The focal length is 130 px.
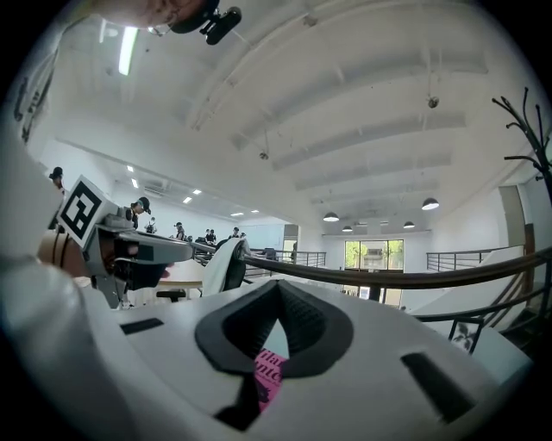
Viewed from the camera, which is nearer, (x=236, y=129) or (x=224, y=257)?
(x=224, y=257)

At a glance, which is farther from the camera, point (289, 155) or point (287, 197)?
point (287, 197)

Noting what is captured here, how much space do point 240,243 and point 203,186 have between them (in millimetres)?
2357

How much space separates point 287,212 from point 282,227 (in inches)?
58.22

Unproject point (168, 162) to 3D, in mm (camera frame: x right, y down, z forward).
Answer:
(-2203, -1056, 2022)

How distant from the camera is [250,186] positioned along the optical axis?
363.9 centimetres

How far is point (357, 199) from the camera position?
15.750ft

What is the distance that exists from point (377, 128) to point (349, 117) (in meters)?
0.77

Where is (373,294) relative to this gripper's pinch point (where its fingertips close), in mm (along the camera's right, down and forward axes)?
(509, 365, 418)

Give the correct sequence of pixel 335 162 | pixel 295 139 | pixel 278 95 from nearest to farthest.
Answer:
1. pixel 278 95
2. pixel 295 139
3. pixel 335 162

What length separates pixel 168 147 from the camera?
1.99 metres

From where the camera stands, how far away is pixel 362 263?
5758mm

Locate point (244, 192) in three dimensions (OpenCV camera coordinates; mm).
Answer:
(-940, -622, 3482)

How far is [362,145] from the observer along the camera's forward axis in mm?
2771

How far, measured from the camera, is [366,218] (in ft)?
18.89

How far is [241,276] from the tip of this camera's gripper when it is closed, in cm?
79.1

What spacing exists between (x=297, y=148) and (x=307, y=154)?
349mm

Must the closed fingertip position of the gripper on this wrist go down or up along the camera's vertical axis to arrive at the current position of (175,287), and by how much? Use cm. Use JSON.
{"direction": "down", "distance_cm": 51.6}

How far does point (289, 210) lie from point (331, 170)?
2088mm

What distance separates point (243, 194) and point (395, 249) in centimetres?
715.4

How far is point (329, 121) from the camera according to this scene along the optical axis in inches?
92.59

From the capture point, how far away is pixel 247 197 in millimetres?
3571

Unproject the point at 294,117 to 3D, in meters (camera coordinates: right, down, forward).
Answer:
(0.344, -2.085, 2.369)

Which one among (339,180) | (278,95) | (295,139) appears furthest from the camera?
(339,180)

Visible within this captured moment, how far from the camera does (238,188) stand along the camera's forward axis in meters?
3.34

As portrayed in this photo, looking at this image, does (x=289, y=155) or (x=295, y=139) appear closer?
(x=295, y=139)

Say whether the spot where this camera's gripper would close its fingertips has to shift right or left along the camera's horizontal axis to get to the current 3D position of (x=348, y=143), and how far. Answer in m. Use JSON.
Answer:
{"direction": "right", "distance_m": 1.748}
